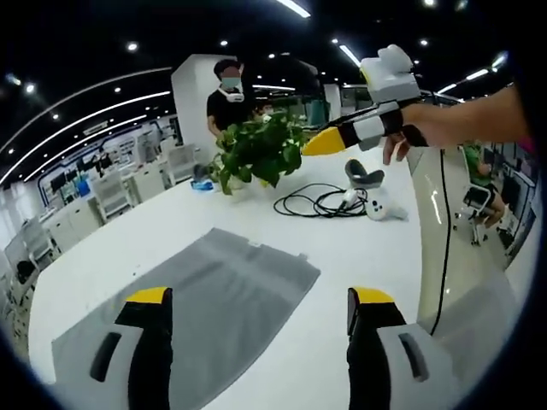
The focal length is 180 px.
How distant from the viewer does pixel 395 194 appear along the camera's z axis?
56.7cm

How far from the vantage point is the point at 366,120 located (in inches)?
6.18

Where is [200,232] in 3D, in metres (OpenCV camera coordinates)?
(-0.206, 0.071, 0.518)

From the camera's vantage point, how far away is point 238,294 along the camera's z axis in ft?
1.031

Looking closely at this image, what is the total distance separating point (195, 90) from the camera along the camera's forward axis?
2619 mm

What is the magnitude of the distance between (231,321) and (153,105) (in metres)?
6.581

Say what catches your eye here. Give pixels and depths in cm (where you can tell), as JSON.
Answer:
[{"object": "white tabletop", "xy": [358, 256], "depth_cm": 35.2}, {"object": "potted plant", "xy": [256, 152], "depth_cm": 57.0}, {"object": "grey towel", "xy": [200, 303], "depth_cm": 29.7}, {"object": "white controller", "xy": [383, 207], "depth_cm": 43.5}, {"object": "black cable", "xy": [318, 203]}]

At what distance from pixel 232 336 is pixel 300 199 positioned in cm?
48.5

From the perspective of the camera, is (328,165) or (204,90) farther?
(204,90)

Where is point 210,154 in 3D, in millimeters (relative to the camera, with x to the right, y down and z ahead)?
(-953, -901, 2782)

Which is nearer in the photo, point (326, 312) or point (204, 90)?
point (326, 312)

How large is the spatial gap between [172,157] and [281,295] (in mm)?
2718

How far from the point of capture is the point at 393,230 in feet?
1.314

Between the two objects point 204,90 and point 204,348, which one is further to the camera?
point 204,90

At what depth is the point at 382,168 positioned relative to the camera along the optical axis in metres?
0.827

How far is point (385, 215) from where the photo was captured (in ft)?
1.428

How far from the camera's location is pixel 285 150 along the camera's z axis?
56.0 centimetres

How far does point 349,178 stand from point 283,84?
4.721 metres
